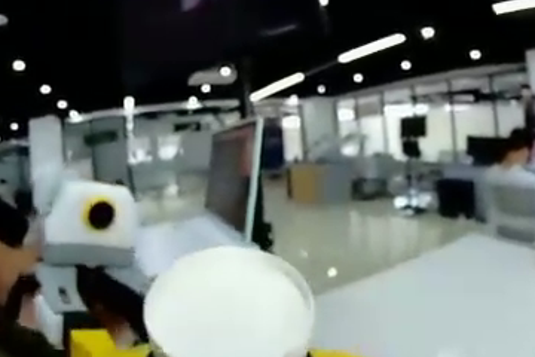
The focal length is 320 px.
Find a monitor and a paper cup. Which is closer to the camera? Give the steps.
Monitor: at (229, 200), depth ~ 66.6 cm
Paper cup: at (229, 314), depth ~ 9.1 cm
Comparison: 9.1 < 66.6
Answer: paper cup
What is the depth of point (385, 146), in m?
4.919
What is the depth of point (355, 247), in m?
3.336
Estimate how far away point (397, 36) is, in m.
3.274
